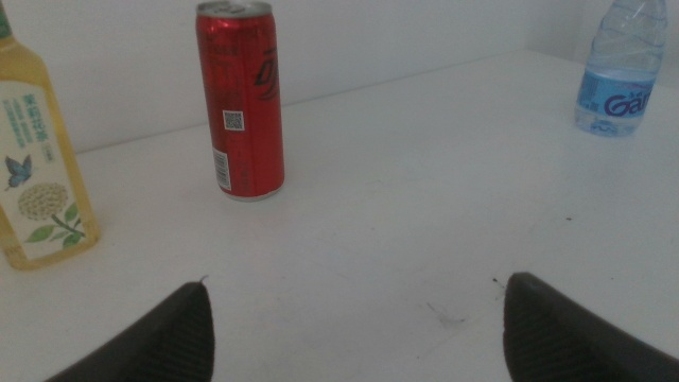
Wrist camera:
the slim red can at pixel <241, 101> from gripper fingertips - 259 mm.
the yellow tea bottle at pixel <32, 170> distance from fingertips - 270 mm.
